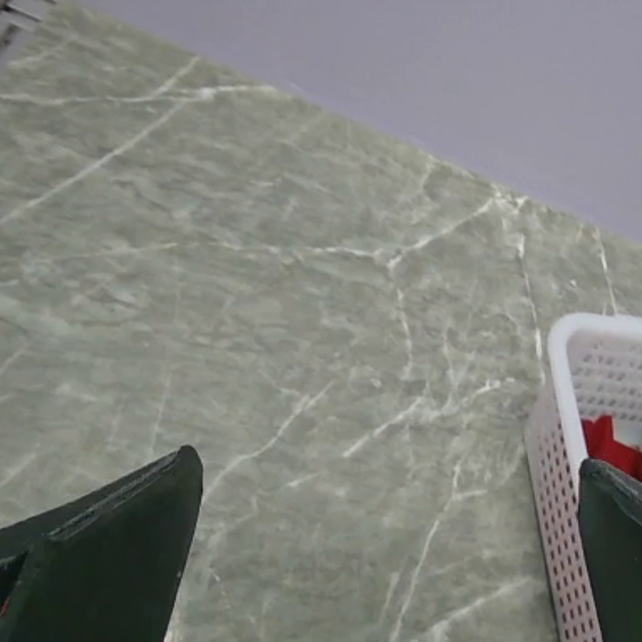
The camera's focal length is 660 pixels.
> Is the basket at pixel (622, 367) left or right of the gripper, and by how much?
a. 15.9 centimeters left b. 15.9 centimeters right
b
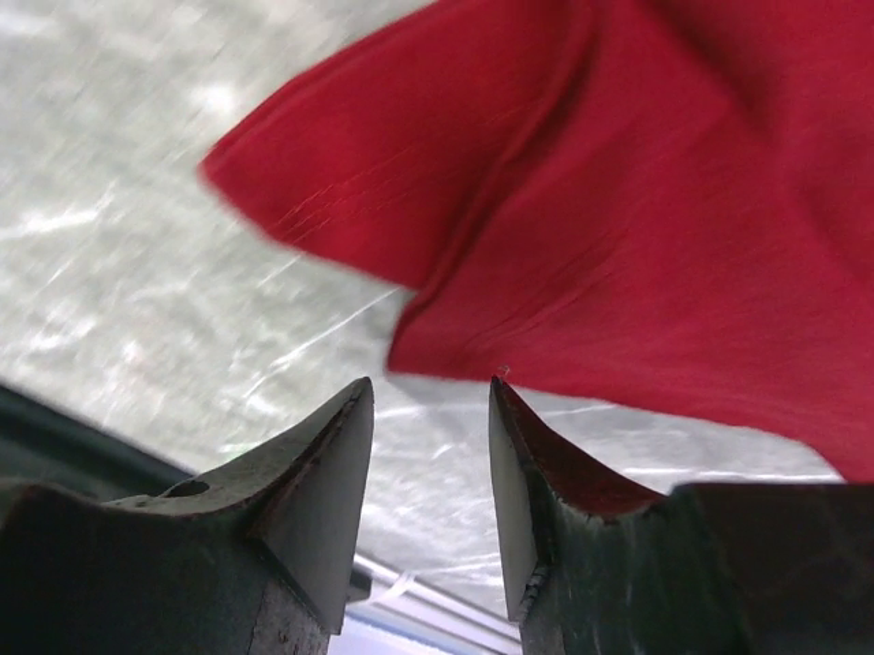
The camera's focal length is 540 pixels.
> Is the fabric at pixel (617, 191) left or right of the gripper, and by how much?
a. 4.1 centimeters right b. 4.1 centimeters left
a
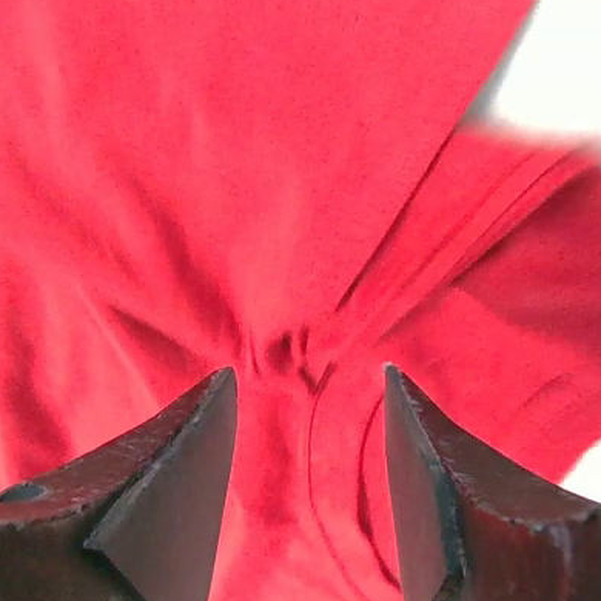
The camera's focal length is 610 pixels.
> Is the red t-shirt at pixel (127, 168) left or right of the gripper, and by how much?
a. 6.3 centimeters left b. 6.3 centimeters right
a
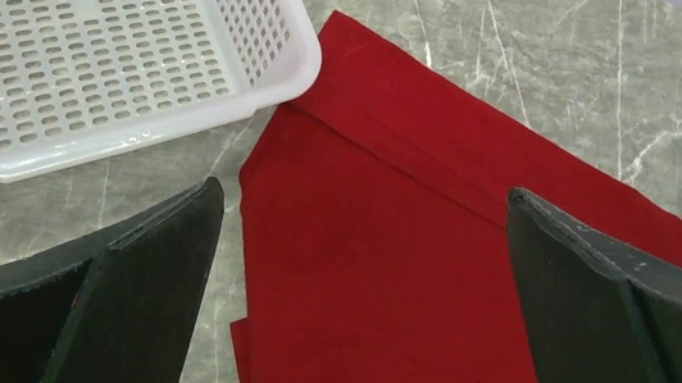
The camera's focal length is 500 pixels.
> Is the basket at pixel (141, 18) left or right of the gripper, and by how much?
a. 20.1 centimeters right b. 20.1 centimeters left
b
